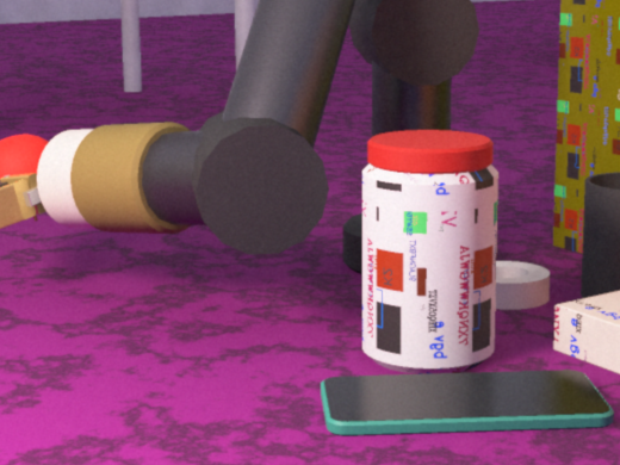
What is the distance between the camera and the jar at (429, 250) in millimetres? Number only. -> 772
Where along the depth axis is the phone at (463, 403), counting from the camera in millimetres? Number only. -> 724
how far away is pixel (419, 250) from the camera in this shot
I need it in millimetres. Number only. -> 773
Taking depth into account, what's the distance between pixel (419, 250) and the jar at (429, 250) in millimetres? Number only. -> 6
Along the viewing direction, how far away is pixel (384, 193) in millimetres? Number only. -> 777
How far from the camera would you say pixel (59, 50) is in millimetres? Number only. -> 2824
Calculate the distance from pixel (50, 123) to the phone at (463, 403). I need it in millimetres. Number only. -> 1189
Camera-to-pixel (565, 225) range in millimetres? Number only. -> 1088
